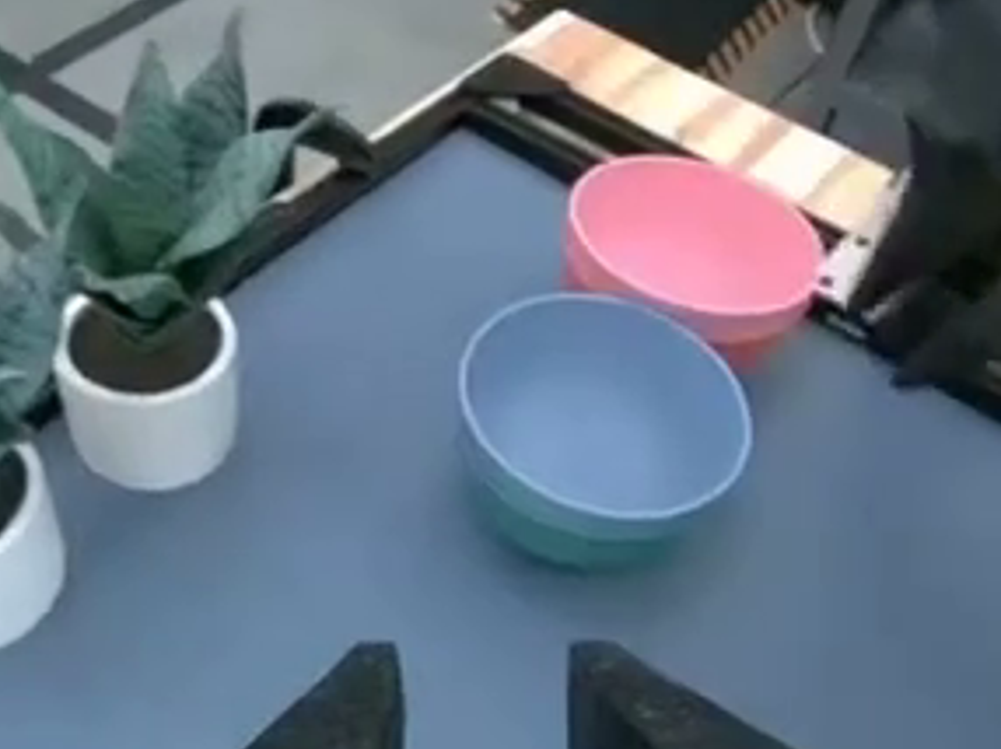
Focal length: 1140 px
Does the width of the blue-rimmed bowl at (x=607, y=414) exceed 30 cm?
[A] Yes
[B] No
[B]
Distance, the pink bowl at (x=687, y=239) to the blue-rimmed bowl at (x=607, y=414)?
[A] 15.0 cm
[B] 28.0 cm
[A]
